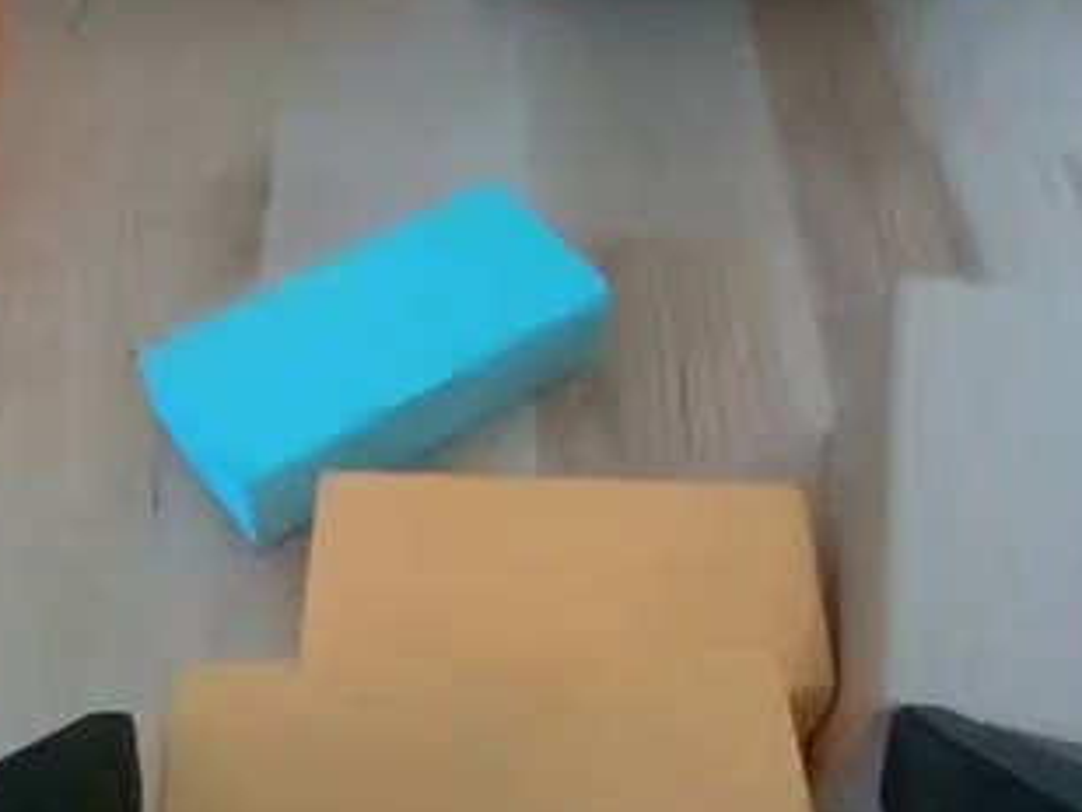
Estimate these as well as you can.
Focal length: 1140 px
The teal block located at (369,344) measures 0.03 m across.
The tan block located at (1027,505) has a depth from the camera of 0.12 m.
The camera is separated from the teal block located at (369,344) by 0.16 m.
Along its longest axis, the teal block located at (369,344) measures 0.06 m.
